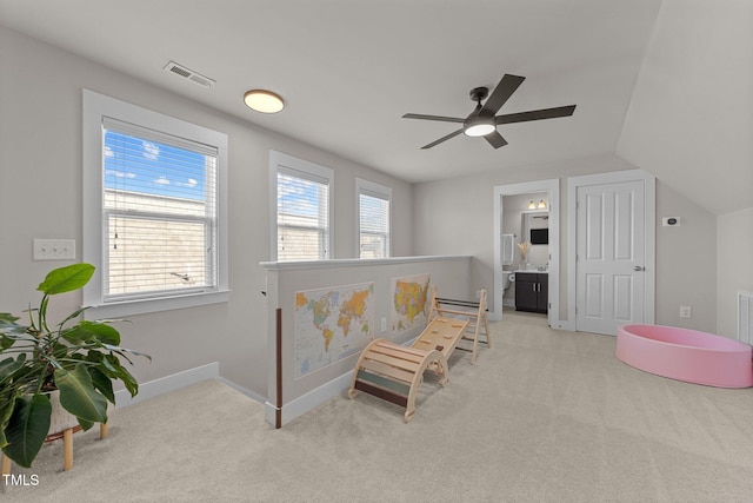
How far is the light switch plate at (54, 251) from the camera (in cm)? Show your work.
Edge pixels: (32, 249), (75, 249)
Actual size ≈ 28.3 cm
Apparent size = 75 - 32 = 43 px
Focal length ≈ 300 px
Distance from the camera = focal length × actual size / apparent size = 300 × 28.3 / 43 = 197.4 cm
